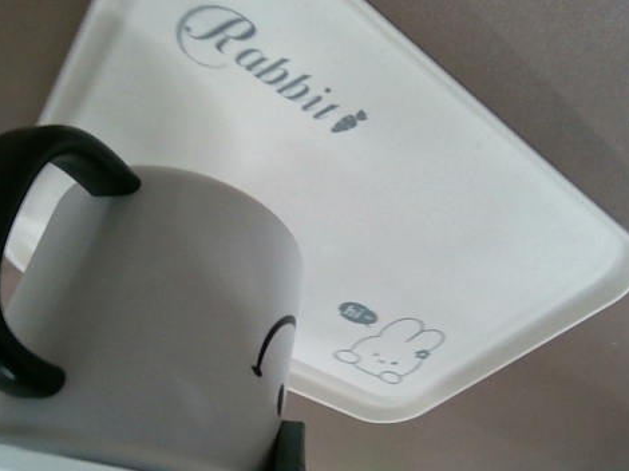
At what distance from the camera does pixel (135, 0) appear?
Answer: Looks like 8.0in.
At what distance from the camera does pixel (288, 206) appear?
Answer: Looks like 10.6in.
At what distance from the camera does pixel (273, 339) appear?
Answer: Looks like 5.8in.
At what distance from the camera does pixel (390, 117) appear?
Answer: Looks like 9.4in.
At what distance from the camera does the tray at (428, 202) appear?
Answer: Looks like 10.6in.
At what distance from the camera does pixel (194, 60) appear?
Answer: Looks like 8.6in.
